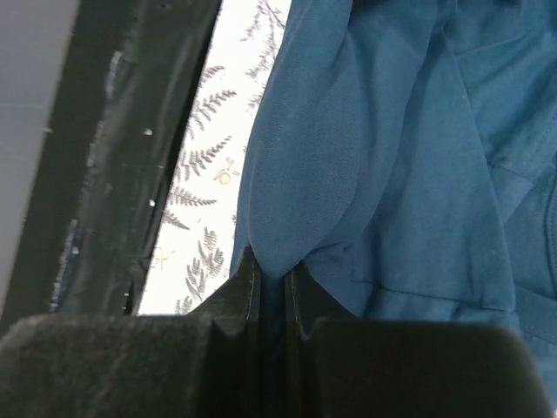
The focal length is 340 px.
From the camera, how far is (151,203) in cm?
24.6

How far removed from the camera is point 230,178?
22.4cm

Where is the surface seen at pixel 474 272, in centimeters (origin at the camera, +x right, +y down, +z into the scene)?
(9.8, 3.0, 17.0)

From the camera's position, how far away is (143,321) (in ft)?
0.11

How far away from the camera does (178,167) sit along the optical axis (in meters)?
0.24

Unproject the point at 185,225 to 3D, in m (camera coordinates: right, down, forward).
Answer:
(-0.064, 0.008, 0.235)

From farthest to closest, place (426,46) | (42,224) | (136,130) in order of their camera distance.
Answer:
(42,224) > (136,130) > (426,46)

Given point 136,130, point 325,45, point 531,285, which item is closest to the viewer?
point 325,45

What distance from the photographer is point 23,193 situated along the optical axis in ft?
0.94

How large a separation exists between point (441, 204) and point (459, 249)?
25 millimetres

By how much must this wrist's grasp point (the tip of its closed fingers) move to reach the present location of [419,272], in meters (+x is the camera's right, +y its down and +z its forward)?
(0.074, 0.012, 0.027)

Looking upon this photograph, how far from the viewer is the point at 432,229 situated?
17.5cm

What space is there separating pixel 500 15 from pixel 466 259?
0.409 feet

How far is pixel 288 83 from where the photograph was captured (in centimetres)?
11.5

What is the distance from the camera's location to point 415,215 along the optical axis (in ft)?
0.57

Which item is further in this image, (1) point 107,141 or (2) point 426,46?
(1) point 107,141

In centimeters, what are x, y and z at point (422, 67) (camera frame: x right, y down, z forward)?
(7.1, -7.2, 16.9)

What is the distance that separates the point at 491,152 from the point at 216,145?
0.16m

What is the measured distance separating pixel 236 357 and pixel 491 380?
3.2cm

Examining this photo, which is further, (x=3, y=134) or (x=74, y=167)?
(x=3, y=134)

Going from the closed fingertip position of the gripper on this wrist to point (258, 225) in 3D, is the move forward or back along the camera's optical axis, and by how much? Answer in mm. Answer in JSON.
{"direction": "back", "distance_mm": 35}

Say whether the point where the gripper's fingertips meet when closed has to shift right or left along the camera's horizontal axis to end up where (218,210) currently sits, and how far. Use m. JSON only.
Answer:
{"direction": "left", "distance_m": 0.038}

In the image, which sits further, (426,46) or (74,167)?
(74,167)

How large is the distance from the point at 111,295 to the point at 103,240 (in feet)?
0.14

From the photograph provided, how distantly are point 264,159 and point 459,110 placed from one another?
11.5 centimetres

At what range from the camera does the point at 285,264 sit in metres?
0.12

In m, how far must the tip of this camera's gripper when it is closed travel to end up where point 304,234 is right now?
0.04
